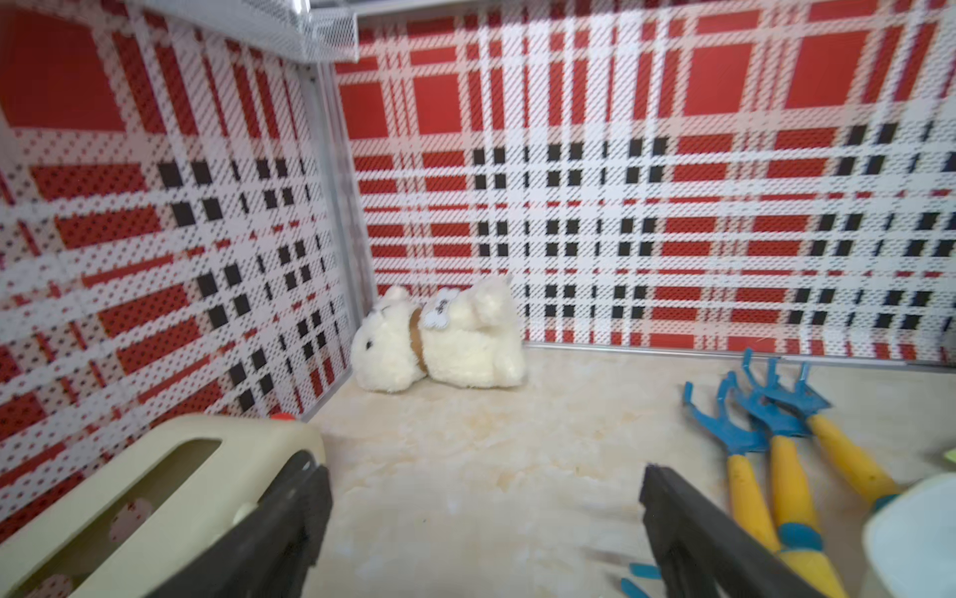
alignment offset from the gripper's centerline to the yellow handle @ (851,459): right: 0.312 metres; down: 0.156 metres
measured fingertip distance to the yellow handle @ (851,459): 0.373 metres
